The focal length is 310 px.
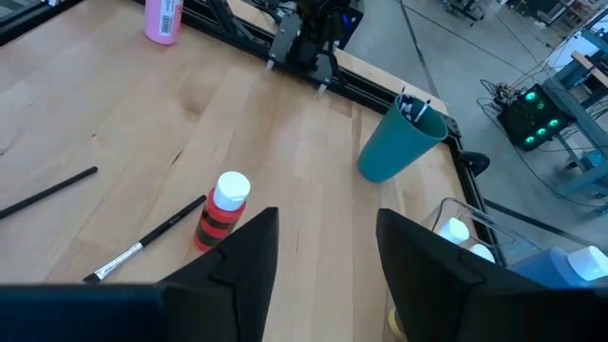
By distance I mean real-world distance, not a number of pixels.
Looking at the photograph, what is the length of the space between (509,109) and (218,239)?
380.9cm

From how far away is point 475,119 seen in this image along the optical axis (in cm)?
309.6

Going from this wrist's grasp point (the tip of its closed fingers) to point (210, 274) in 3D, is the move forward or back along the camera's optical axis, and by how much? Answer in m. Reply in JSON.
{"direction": "back", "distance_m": 0.048}

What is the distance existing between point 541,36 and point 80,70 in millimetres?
6412

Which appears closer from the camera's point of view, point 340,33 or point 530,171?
point 340,33

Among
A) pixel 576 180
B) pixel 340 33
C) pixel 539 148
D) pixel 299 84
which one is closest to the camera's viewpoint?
pixel 340 33

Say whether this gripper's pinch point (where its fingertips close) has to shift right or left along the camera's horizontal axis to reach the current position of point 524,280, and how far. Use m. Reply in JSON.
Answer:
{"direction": "right", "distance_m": 0.034}

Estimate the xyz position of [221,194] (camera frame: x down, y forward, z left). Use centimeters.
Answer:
(2.1, 24.9, 6.5)

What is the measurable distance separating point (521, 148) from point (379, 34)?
1.916 meters

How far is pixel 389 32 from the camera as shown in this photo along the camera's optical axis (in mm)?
3664

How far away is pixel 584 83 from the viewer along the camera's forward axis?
310.4 cm

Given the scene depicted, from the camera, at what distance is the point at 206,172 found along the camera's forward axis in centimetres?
36.9

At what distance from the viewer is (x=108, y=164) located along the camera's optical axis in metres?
0.324

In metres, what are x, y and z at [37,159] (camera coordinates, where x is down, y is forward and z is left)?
(-0.009, 0.298, 0.258)

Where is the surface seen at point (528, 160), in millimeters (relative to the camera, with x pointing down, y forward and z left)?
(-82, 2991, -2210)

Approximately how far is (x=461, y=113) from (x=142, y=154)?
3.250 m

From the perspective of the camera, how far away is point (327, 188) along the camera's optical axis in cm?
43.6

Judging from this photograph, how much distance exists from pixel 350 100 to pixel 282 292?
411 mm

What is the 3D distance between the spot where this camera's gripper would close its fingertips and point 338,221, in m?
0.304

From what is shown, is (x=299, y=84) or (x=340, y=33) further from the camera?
(x=299, y=84)

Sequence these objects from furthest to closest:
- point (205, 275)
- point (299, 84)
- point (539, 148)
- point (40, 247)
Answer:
1. point (539, 148)
2. point (299, 84)
3. point (40, 247)
4. point (205, 275)

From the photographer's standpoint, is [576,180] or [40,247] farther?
[576,180]

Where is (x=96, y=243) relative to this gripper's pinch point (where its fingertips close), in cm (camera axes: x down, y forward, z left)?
(4.9, 16.5, 19.5)

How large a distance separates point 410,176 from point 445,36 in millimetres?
4827

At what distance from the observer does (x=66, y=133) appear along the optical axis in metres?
0.326

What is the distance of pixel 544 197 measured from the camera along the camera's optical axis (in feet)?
8.671

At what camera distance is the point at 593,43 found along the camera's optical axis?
3.123 meters
